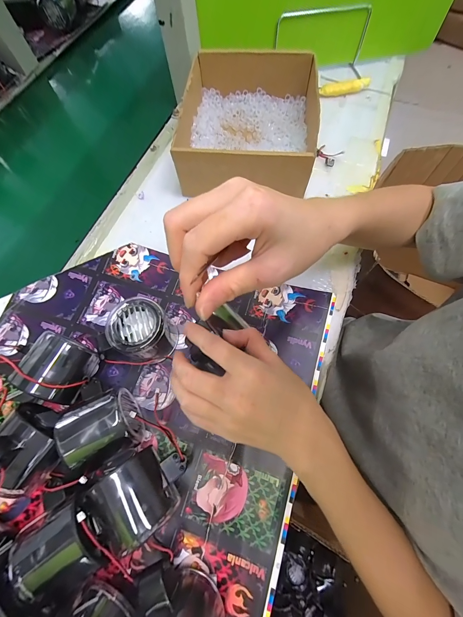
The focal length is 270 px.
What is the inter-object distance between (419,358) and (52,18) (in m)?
0.887

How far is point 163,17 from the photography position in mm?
363

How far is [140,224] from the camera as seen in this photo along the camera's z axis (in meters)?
0.360

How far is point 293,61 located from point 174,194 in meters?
0.247

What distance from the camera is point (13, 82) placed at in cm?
49.8

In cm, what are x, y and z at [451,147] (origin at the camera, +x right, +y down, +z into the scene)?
(55.7, -40.7, 67.3)

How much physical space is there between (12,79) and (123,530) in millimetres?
746

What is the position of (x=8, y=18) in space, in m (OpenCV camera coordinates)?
(-0.390, -0.507, 0.464)

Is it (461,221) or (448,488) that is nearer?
(448,488)

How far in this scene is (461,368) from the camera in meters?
0.189

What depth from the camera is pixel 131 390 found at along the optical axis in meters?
0.280

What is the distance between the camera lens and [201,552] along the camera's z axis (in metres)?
0.227

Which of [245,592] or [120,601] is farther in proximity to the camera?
[245,592]

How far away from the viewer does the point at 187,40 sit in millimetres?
378

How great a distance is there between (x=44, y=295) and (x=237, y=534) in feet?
1.060

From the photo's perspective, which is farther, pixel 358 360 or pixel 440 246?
pixel 358 360

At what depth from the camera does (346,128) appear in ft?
1.348

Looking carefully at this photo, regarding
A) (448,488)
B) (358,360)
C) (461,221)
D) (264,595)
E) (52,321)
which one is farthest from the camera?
(358,360)

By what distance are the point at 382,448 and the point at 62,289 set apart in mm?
387

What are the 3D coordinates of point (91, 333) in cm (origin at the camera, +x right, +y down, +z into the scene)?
(-16.0, 2.8, 30.4)

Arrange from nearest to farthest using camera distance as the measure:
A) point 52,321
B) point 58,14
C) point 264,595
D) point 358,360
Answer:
point 264,595
point 52,321
point 358,360
point 58,14

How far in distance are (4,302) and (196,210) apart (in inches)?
12.23

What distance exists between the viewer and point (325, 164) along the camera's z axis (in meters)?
0.379
